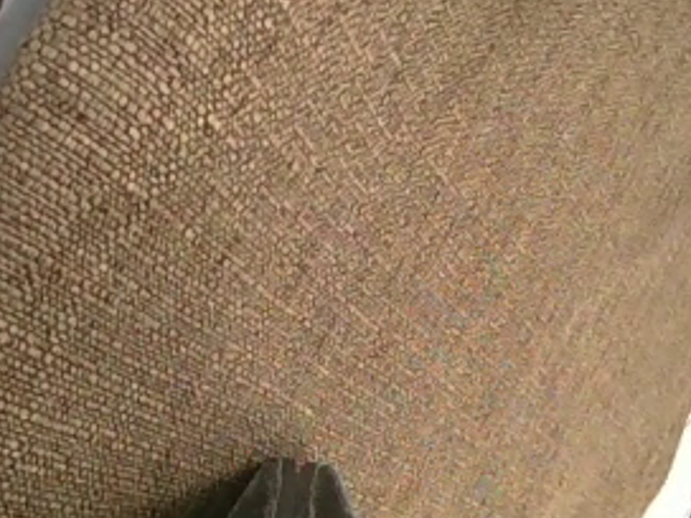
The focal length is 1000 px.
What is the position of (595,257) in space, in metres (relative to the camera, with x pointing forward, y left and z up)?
(0.212, -0.053, 0.000)

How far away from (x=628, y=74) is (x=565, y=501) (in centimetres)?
10.4

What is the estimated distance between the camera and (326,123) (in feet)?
0.435

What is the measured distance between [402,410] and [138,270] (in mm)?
69

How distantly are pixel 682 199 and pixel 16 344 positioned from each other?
17.7 cm

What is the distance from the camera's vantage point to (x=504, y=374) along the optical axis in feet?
0.642

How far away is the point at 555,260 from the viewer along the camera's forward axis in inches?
7.78

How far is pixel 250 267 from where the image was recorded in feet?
0.424

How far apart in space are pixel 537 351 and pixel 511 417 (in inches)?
0.58

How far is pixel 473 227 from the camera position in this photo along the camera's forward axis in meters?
0.170

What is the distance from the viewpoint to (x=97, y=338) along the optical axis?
4.45 inches

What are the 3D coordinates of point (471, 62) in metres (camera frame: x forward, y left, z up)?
(0.155, -0.019, 0.029)

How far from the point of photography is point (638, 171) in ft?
0.704

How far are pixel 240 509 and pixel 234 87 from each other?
50 millimetres

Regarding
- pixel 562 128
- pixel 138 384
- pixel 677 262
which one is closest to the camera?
pixel 138 384

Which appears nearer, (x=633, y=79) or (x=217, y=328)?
(x=217, y=328)

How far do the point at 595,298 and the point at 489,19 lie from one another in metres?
0.085

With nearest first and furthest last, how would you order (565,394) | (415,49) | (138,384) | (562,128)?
(138,384) → (415,49) → (562,128) → (565,394)

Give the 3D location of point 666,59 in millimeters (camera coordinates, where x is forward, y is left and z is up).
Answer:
(205, -65, 40)

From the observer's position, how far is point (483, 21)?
15.3 cm

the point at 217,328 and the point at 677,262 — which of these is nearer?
the point at 217,328

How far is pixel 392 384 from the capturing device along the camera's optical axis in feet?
0.541

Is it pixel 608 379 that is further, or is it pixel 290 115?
pixel 608 379
